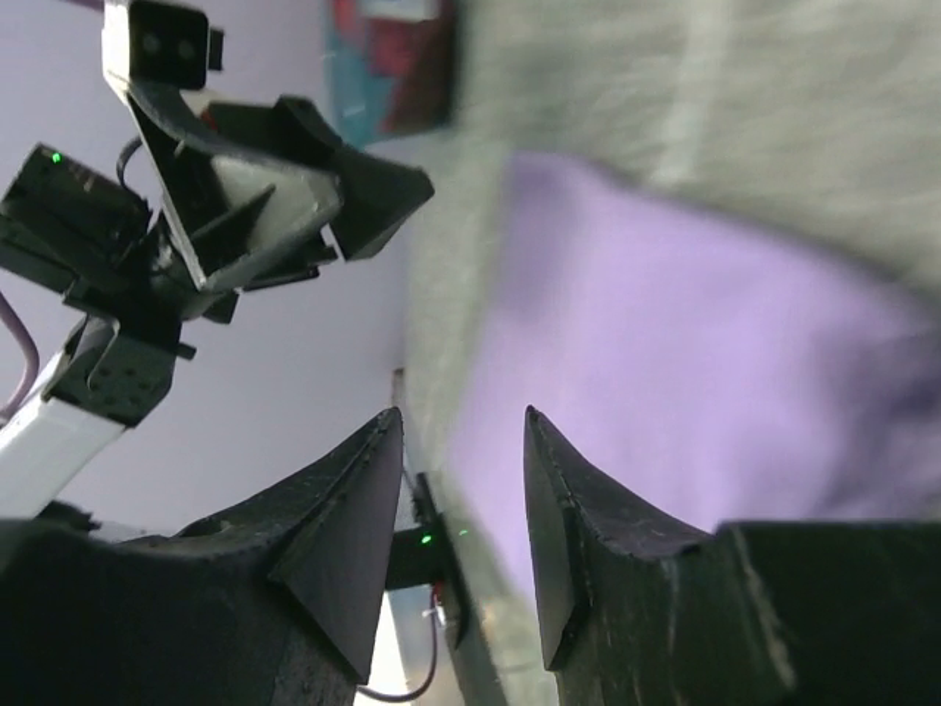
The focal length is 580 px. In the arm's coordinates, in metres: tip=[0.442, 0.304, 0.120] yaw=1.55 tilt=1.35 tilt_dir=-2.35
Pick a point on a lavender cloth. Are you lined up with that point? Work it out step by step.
Lavender cloth: pixel (740, 374)
Going straight down, the gripper lands at: (740, 399)
Error right in the image ≈ -0.001 m
Error up in the image ≈ 0.007 m
Image right, in the arm's axes = (cos(yaw), sin(yaw)) = (cos(1.55), sin(1.55)) = (0.021, 1.000)
Image up, in the arm's axes = (-sin(yaw), cos(yaw)) = (-1.000, 0.021)
Move = error right * image right + error up * image up = -0.001 * (0.021, 1.000) + 0.007 * (-1.000, 0.021) = (-0.007, -0.001) m
New position = tip + move = (0.442, 0.304) + (-0.007, -0.001) = (0.435, 0.303) m
Length of the move = sqrt((-0.007)^2 + (-0.001)^2) = 0.007 m
Lined up (within 0.02 m)? 0.007 < 0.02, so yes
